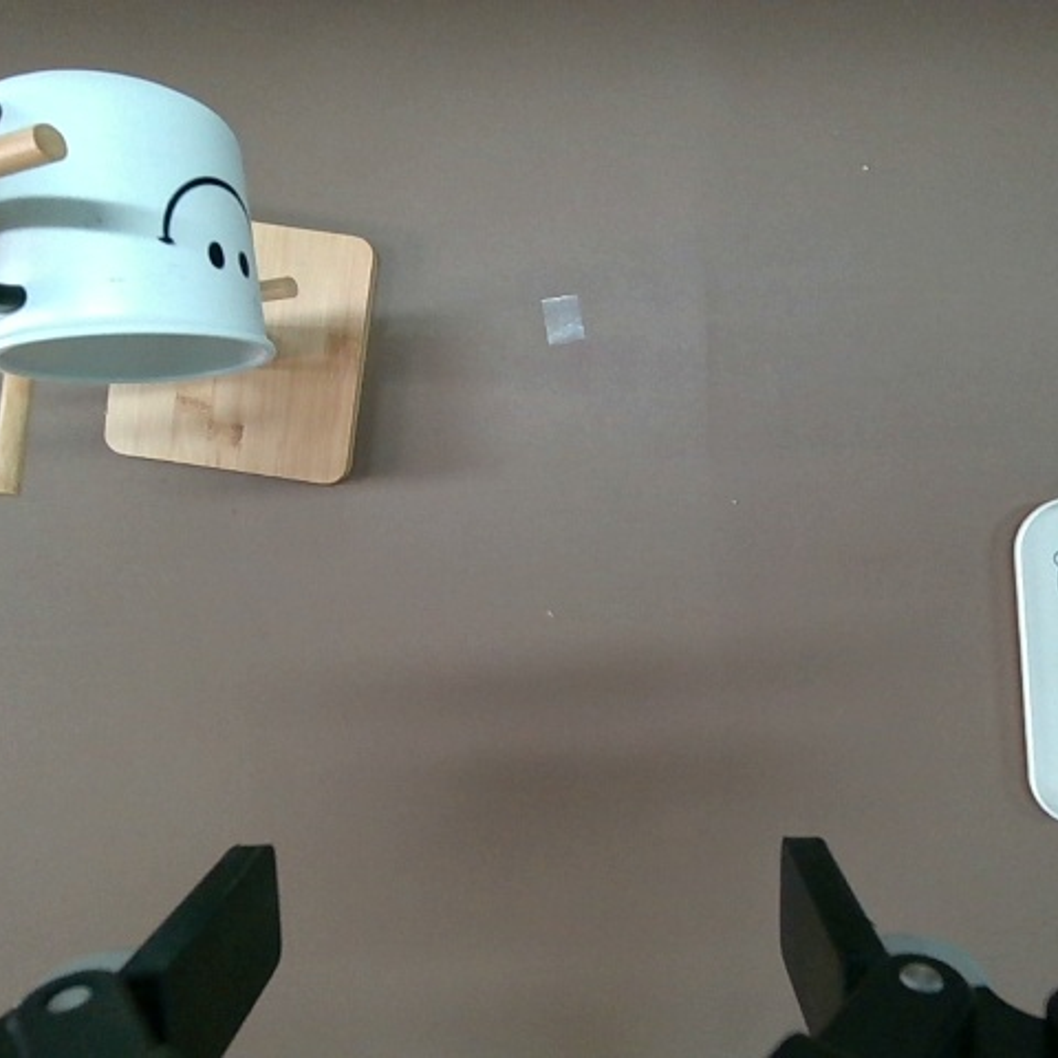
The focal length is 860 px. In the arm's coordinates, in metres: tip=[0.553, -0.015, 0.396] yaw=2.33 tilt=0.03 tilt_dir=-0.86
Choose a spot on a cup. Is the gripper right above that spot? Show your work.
Cup: at (120, 274)
Going straight down, the gripper lands at: (589, 580)
Offset right in the picture ≈ -0.139 m
Offset up in the picture ≈ 0.141 m
Picture right, in the arm's axes = (cos(yaw), sin(yaw)) = (cos(2.33), sin(2.33)) = (-0.688, 0.725)
Picture up, in the arm's axes = (-sin(yaw), cos(yaw)) = (-0.725, -0.688)
Move = offset right * picture right + offset up * picture up = -0.139 * (-0.688, 0.725) + 0.141 * (-0.725, -0.688) = (-0.007, -0.198) m
Target = tip + move = (0.553, -0.015) + (-0.007, -0.198) = (0.546, -0.213) m
Distance to move = sqrt((-0.007)^2 + (-0.198)^2) = 0.198 m
Lined up (within 0.02 m)? 0.198 >= 0.02, so no
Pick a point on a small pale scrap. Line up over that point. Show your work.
Small pale scrap: at (560, 309)
Going straight down, the gripper lands at: (589, 580)
Offset right in the picture ≈ -0.015 m
Offset up in the picture ≈ 0.176 m
Picture right, in the arm's axes = (cos(yaw), sin(yaw)) = (cos(2.33), sin(2.33)) = (-0.688, 0.725)
Picture up, in the arm's axes = (-sin(yaw), cos(yaw)) = (-0.725, -0.688)
Move = offset right * picture right + offset up * picture up = -0.015 * (-0.688, 0.725) + 0.176 * (-0.725, -0.688) = (-0.117, -0.132) m
Target = tip + move = (0.553, -0.015) + (-0.117, -0.132) = (0.436, -0.147) m
Distance to move = sqrt((-0.117)^2 + (-0.132)^2) = 0.176 m
Lined up to begin with (within 0.02 m)? 0.176 >= 0.02, so no
